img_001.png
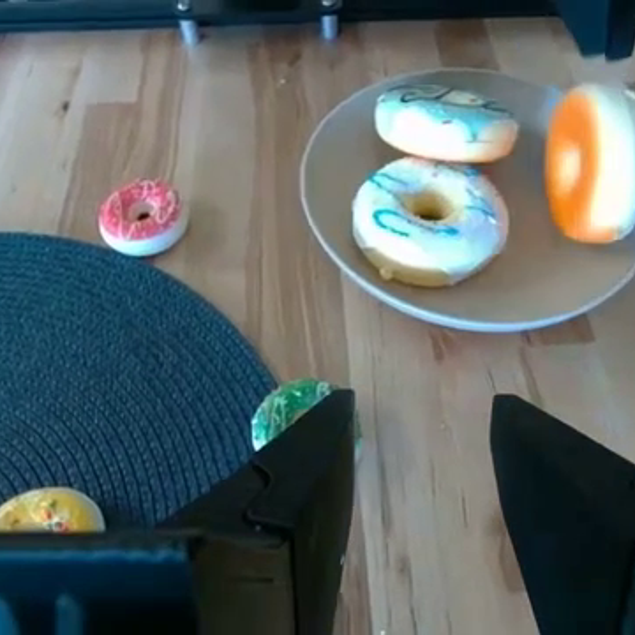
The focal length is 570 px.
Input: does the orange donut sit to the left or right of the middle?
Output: right
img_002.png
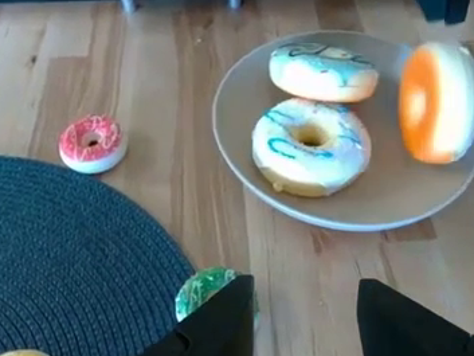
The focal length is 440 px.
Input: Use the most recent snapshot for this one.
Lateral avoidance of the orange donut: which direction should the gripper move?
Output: left
